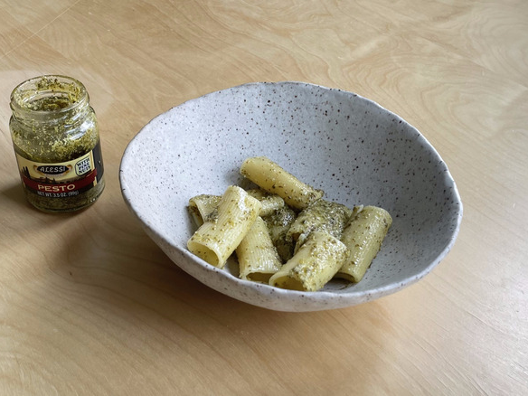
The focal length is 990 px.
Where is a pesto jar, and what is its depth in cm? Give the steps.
Position in the image: (56, 143)
Edges: (43, 76), (70, 210)
Span in pixels = √((70 - 43)² + (210 - 76)²) = 137 px
Actual span ≈ 8.2 cm
Depth = focal length × actual span / span in pixels = 990 × 8.2 / 137 = 59.3 cm
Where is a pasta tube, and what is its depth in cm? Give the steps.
Position in the image: (225, 227)
Edges: (202, 258), (249, 194)
Span in pixels = √((249 - 202)² + (258 - 194)²) = 79 px
Actual span ≈ 4.5 cm
Depth = focal length × actual span / span in pixels = 990 × 4.5 / 79 = 56.4 cm
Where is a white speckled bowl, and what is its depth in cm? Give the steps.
Position in the image: (312, 155)
Edges: (125, 153), (461, 207)
Span in pixels = √((461 - 125)² + (207 - 153)²) = 340 px
Actual span ≈ 21.7 cm
Depth = focal length × actual span / span in pixels = 990 × 21.7 / 340 = 63.2 cm
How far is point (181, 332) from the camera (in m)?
0.545
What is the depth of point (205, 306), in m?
0.559
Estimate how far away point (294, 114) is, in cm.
65.6
